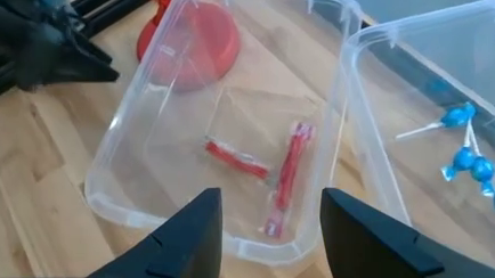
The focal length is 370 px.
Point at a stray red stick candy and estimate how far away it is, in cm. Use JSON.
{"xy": [301, 137], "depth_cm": 45.0}
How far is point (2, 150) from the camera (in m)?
0.51
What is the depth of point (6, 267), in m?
0.43
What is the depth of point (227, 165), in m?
0.45
